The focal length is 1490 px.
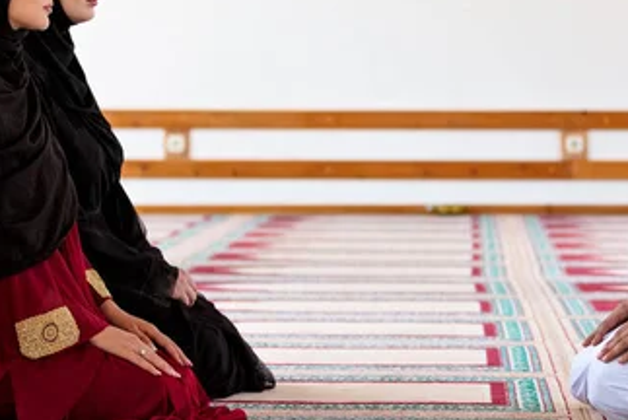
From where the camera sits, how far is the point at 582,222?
25.2 ft

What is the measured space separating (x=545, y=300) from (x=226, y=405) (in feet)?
6.17

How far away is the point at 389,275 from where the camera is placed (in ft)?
17.9

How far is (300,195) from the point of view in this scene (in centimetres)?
826

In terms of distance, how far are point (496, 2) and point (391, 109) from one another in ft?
2.67

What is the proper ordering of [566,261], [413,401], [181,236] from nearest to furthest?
1. [413,401]
2. [566,261]
3. [181,236]

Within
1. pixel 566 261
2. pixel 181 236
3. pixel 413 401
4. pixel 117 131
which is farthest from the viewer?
pixel 117 131

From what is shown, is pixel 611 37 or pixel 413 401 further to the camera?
pixel 611 37

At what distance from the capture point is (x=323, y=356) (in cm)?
371

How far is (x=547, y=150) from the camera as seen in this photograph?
8113mm

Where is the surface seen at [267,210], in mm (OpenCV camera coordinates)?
(-257, 5, 8244)

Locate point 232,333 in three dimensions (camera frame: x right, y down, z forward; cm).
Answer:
(-18, 27, 328)

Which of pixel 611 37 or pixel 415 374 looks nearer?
pixel 415 374

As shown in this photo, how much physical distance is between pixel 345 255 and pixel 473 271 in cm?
73

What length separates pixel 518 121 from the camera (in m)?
8.07

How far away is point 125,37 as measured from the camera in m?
8.16

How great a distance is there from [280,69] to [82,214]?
16.9 feet

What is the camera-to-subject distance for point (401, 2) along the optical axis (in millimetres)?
8041

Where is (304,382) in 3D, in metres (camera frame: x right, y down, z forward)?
(-0.02, 0.39, 3.37)

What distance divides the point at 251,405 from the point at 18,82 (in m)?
0.86

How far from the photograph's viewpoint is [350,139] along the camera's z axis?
8.18 m

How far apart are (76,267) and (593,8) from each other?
5691 mm

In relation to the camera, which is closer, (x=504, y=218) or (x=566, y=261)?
(x=566, y=261)
